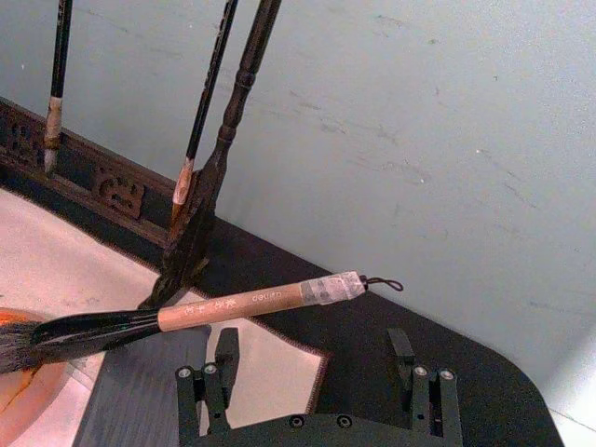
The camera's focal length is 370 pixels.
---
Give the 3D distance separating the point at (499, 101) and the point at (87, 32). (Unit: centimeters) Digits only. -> 49.5
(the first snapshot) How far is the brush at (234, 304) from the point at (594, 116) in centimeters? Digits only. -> 38.3
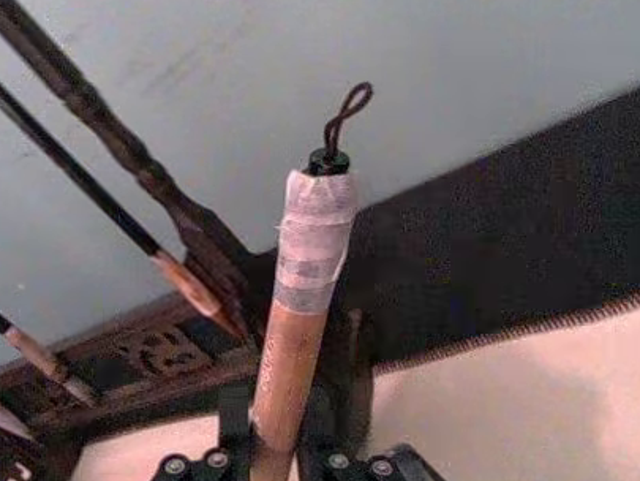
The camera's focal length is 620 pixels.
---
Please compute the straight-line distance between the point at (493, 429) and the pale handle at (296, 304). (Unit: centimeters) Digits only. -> 17.7
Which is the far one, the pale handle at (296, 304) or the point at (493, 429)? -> point at (493, 429)
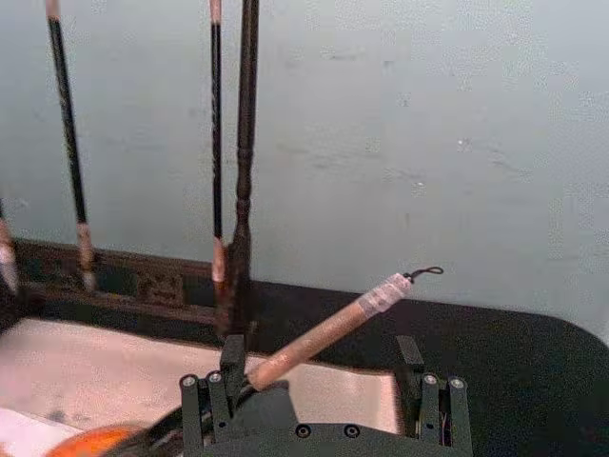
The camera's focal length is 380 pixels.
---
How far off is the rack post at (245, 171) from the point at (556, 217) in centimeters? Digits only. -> 37.6
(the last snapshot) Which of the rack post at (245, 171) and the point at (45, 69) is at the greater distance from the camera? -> point at (45, 69)
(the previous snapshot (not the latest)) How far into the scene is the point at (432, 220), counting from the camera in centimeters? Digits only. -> 40.0
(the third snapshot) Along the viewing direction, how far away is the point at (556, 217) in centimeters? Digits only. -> 44.0
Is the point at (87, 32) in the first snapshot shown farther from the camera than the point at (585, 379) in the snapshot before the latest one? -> yes
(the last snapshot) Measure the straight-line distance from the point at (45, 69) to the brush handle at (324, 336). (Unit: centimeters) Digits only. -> 49.3
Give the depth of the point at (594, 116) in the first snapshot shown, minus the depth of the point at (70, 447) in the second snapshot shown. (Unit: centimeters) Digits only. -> -9.8
